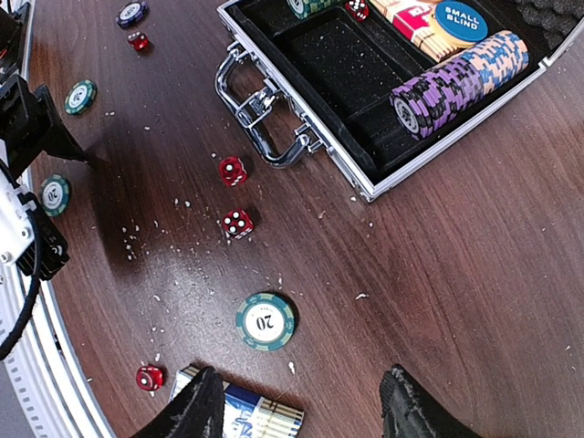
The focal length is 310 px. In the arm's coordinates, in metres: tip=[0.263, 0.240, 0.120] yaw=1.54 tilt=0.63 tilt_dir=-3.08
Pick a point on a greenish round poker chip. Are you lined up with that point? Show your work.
Greenish round poker chip: at (265, 321)
Spot straight below the gripper: (312, 332)
Gap right in the image ≈ -0.031 m
Gap up in the image ≈ 0.009 m
Image right, in the arm's axes = (cos(yaw), sin(yaw)) = (cos(1.54), sin(1.54)) = (0.031, 1.000)
Image up, in the arm's axes = (-sin(yaw), cos(yaw)) = (-1.000, 0.031)
Move = gap right * image right + gap up * image up = -0.031 * (0.031, 1.000) + 0.009 * (-1.000, 0.031) = (-0.010, -0.031) m
New position = tip + move = (0.263, 0.240) + (-0.010, -0.031) = (0.253, 0.209) m
Distance to move = sqrt((-0.010)^2 + (-0.031)^2) = 0.033 m
Lined up (within 0.02 m)? 0.033 >= 0.02, so no
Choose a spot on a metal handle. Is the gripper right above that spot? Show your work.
Metal handle: at (260, 100)
Spot straight below the gripper: (312, 332)
Gap right in the image ≈ -0.033 m
Gap up in the image ≈ 0.160 m
Image right, in the arm's axes = (cos(yaw), sin(yaw)) = (cos(1.54), sin(1.54)) = (0.031, 1.000)
Image up, in the arm's axes = (-sin(yaw), cos(yaw)) = (-1.000, 0.031)
Move = gap right * image right + gap up * image up = -0.033 * (0.031, 1.000) + 0.160 * (-1.000, 0.031) = (-0.161, -0.028) m
New position = tip + move = (0.263, 0.240) + (-0.161, -0.028) = (0.102, 0.212) m
Distance to move = sqrt((-0.161)^2 + (-0.028)^2) = 0.163 m
Lined up (within 0.02 m)? 0.163 >= 0.02, so no
